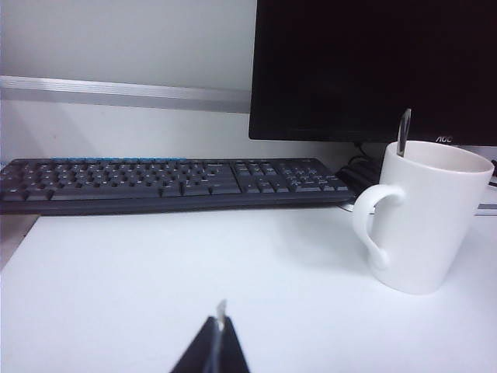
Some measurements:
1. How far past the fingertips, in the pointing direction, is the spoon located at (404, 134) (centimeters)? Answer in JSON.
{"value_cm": 20.9}
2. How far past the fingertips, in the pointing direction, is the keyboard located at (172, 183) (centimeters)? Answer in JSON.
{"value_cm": 32.0}
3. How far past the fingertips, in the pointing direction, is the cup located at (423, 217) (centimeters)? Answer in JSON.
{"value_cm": 18.0}
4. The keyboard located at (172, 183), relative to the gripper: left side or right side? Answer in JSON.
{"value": "left"}
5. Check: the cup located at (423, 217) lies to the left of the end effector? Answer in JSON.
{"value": false}
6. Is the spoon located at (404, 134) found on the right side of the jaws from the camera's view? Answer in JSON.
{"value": true}
